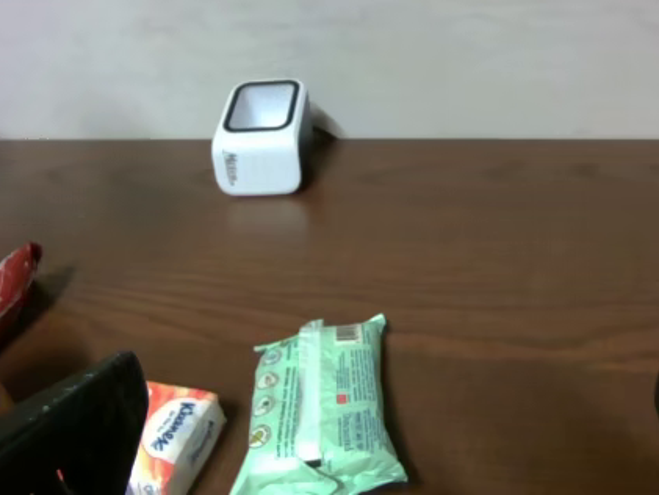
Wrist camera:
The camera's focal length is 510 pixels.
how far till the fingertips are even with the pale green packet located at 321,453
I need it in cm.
about 9.5 cm

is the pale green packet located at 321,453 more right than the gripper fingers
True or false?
false

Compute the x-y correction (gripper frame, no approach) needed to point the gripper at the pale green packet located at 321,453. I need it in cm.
left: 3.4 cm; down: 12.9 cm

